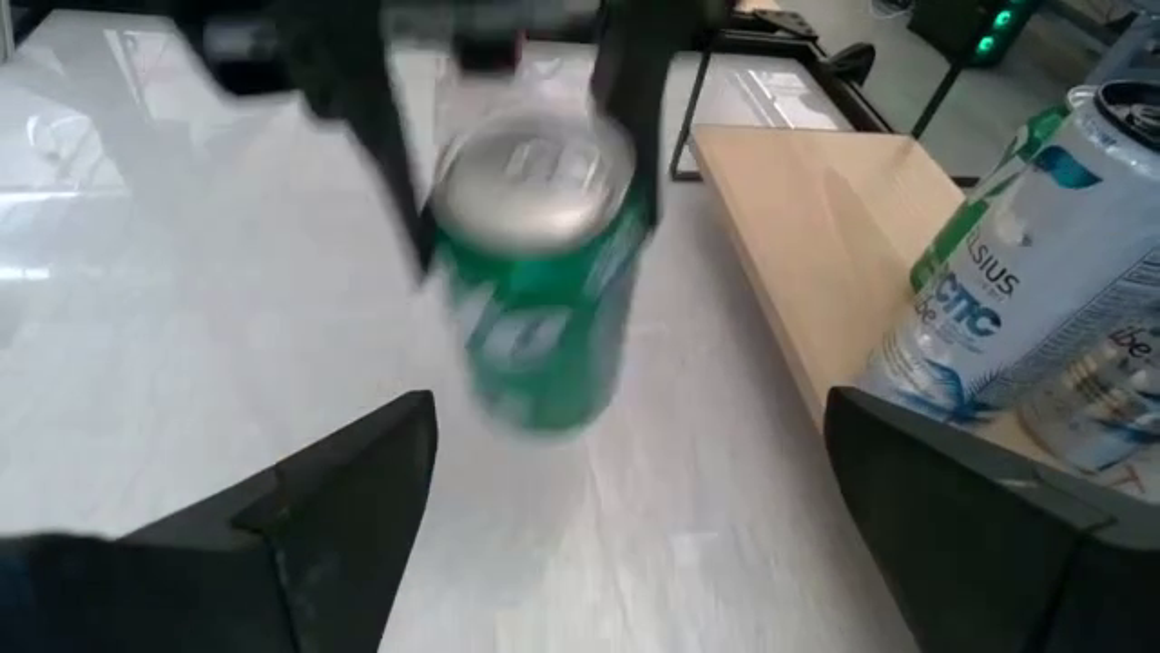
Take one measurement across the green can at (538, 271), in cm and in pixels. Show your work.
True size: about 5.4 cm
Endpoints: (448, 284), (636, 257)
Apparent size = sqrt((636 - 448)^2 + (284 - 257)^2) = 190 px
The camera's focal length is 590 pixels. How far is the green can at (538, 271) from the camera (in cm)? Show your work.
Depth = focal length * true size / apparent size = 590 * 5.4 / 190 = 16.8 cm
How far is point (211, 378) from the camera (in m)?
0.301
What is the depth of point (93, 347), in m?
0.303
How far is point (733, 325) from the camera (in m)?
0.378
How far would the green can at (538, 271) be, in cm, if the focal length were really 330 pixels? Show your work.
Depth = focal length * true size / apparent size = 330 * 5.4 / 190 = 9.4 cm
